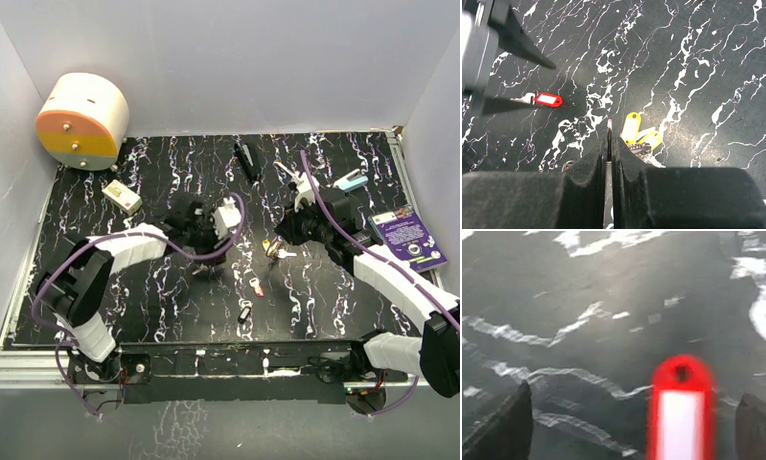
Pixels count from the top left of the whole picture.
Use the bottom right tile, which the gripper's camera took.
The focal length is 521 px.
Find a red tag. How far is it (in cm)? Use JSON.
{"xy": [679, 431], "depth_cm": 17.1}
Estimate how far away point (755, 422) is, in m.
0.121
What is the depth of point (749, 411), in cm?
13.1
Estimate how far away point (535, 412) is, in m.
0.181
